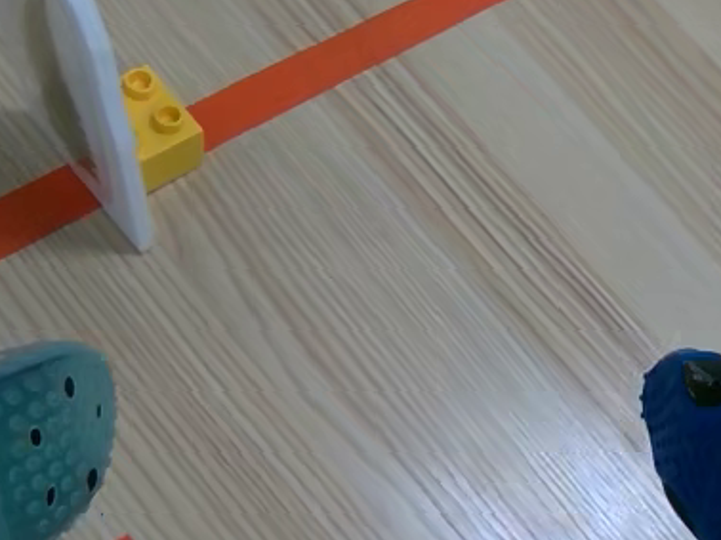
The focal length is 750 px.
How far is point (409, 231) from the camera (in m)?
0.275
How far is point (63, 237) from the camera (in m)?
0.245
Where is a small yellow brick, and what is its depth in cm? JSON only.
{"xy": [166, 132], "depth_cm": 24.4}
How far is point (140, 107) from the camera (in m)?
0.246
